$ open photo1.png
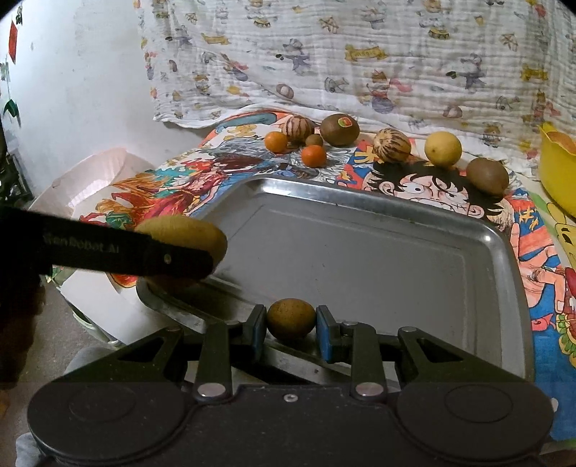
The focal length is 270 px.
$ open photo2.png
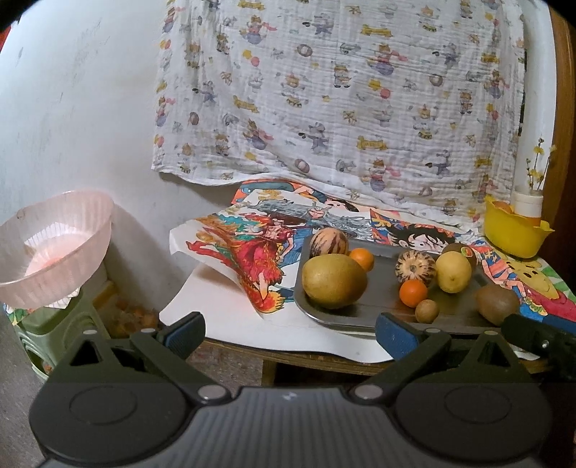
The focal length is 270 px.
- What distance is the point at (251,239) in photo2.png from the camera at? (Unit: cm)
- 36.1 centimetres
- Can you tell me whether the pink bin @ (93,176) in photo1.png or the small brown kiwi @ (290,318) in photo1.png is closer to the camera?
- The small brown kiwi
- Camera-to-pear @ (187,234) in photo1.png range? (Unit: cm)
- 16.8 centimetres
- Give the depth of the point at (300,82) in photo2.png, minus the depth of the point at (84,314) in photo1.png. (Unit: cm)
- 32.5 centimetres
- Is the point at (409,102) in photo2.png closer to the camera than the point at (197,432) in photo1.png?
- No
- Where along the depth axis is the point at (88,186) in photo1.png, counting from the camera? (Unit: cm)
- 89.1 centimetres
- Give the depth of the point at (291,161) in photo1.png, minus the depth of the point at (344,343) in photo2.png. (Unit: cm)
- 14.6 centimetres
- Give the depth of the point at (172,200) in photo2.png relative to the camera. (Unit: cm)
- 72.3 centimetres
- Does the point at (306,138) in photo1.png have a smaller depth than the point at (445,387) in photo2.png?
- No
